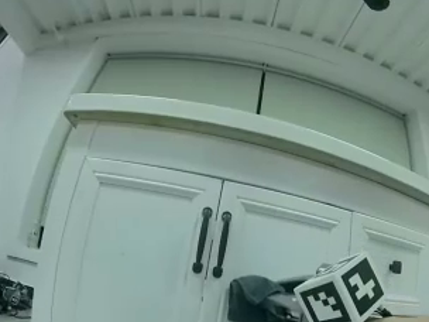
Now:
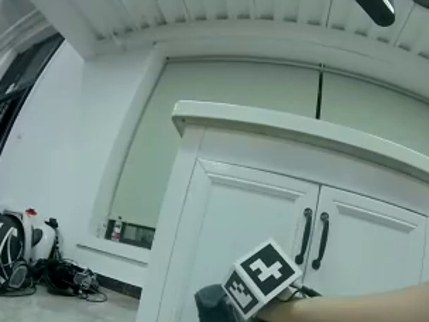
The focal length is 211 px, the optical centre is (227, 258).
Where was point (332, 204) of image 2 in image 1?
[236, 201]
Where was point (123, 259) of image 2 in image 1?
hidden
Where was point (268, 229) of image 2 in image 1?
[166, 232]
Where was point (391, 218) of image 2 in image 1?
[309, 214]
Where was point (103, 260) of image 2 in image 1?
[33, 272]
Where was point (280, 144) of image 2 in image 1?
[179, 137]
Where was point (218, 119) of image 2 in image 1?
[110, 112]
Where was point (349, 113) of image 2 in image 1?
[288, 112]
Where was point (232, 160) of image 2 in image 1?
[123, 157]
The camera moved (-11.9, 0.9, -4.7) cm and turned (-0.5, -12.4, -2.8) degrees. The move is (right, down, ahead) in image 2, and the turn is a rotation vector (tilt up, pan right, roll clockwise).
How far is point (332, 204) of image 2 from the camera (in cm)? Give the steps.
Match in image 1: (236, 201)
Lens distortion: too large to triangulate
Depth by eye ~ 42.2 cm
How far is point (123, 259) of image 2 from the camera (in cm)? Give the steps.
Match in image 1: hidden, so can't triangulate
Depth by eye ~ 155.2 cm
